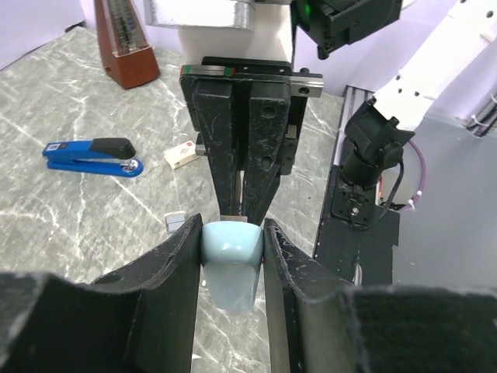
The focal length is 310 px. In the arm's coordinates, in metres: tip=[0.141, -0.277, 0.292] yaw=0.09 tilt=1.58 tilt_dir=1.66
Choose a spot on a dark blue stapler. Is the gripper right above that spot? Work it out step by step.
Dark blue stapler: at (67, 155)
Where the gripper would land: (221, 351)
Error right in the picture ≈ -0.261 m
Error up in the picture ≈ 0.259 m
Picture right, in the arm's axes = (cos(yaw), sin(yaw)) = (cos(0.09), sin(0.09)) = (0.996, 0.090)
Picture up, in the arm's axes = (-sin(yaw), cos(yaw)) = (-0.090, 0.996)
Move = error right × picture right + error up × picture up = -0.261 × (0.996, 0.090) + 0.259 × (-0.090, 0.996) = (-0.283, 0.234) m
Target = tip + move = (0.141, -0.277) + (-0.283, 0.234) = (-0.142, -0.043) m
Length of the move = √((-0.283)² + 0.234²) = 0.367 m
Lined up (within 0.02 m)? 0.367 ≥ 0.02, so no
